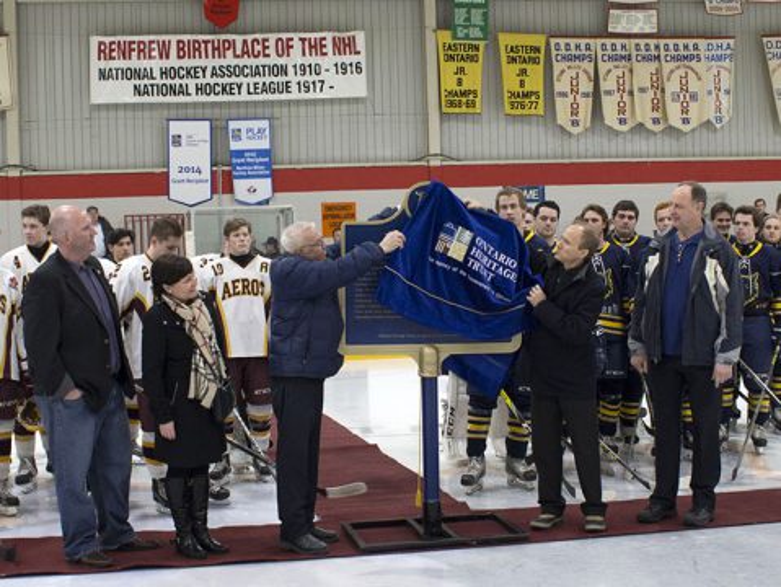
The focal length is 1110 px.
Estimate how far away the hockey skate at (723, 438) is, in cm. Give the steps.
Opposite edges: (725, 422), (722, 451)
True span ≈ 19.7 cm
Span in pixels = √((725 − 722)² + (451 − 422)²) = 29 px
Depth = focal length × true span ÷ span in pixels = 1110 × 19.7 ÷ 29 = 754.0 cm
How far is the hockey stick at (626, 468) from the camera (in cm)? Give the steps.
Opposite edges: (599, 442), (651, 490)
True span ≈ 41.4 cm
Span in pixels = √((651 − 599)² + (490 − 442)²) = 71 px
Depth = focal length × true span ÷ span in pixels = 1110 × 41.4 ÷ 71 = 647.2 cm
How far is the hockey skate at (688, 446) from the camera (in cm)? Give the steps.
Opposite edges: (687, 430), (687, 461)
True span ≈ 20.4 cm
Span in pixels = 461 − 430 = 31 px
Depth = focal length × true span ÷ span in pixels = 1110 × 20.4 ÷ 31 = 730.5 cm
